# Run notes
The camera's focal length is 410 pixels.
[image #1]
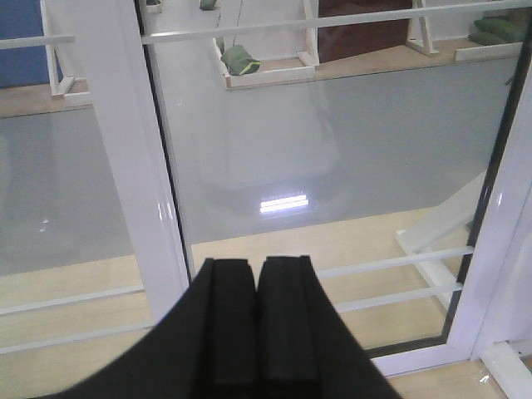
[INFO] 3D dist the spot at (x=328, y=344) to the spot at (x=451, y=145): 28.5 in
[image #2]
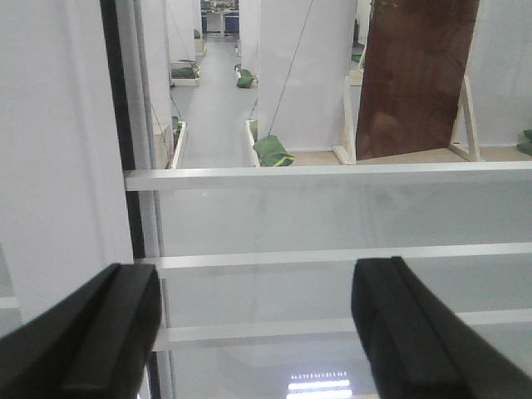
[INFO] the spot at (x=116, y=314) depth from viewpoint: 3.6 in
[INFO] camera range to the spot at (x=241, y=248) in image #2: 12.0 in
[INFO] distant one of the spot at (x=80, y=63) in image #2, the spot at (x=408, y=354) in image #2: The spot at (x=80, y=63) in image #2
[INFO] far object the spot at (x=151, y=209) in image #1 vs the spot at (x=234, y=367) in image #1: The spot at (x=151, y=209) in image #1
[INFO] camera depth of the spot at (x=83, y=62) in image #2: 9.9 in
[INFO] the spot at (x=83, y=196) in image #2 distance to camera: 10.3 in
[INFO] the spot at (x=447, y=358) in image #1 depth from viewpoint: 40.5 in
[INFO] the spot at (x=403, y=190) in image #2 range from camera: 11.5 in
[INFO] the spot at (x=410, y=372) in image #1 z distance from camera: 40.4 in
